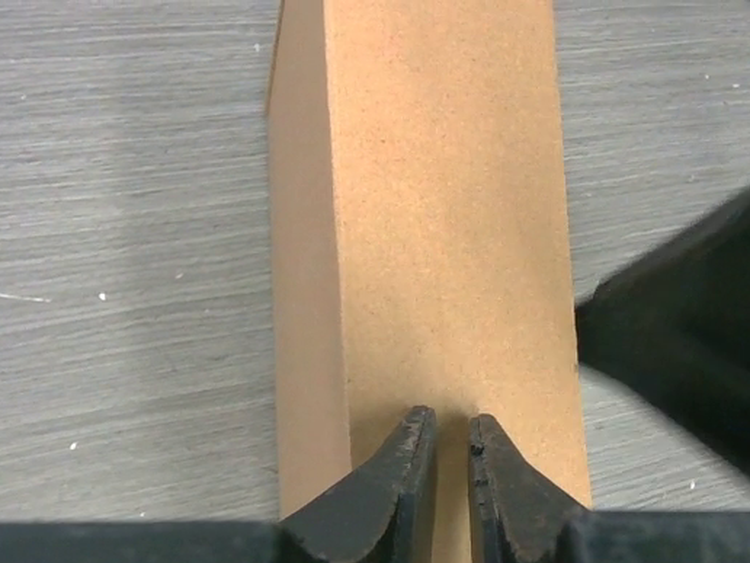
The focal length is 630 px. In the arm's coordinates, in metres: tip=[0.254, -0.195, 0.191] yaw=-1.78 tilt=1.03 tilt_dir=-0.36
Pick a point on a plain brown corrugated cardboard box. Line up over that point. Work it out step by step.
Plain brown corrugated cardboard box: at (422, 246)
Where the gripper would land: (367, 436)
Offset right in the picture ≈ -0.006 m (as if seen from straight overhead; perspective puts the point's pixel right of the landing spot)
Offset up in the picture ≈ 0.045 m
Picture right, in the arm's axes = (cos(yaw), sin(yaw)) = (cos(-1.78), sin(-1.78)) = (-0.208, -0.978)
Picture up, in the arm's axes = (-sin(yaw), cos(yaw)) = (0.978, -0.208)
Move = offset right × picture right + offset up × picture up = -0.006 × (-0.208, -0.978) + 0.045 × (0.978, -0.208) = (0.045, -0.003) m
New position = tip + move = (0.254, -0.195) + (0.045, -0.003) = (0.299, -0.198) m
Length of the move = √(0.045² + (-0.003)²) = 0.045 m
Lined up to begin with (within 0.02 m)? 0.045 ≥ 0.02, so no
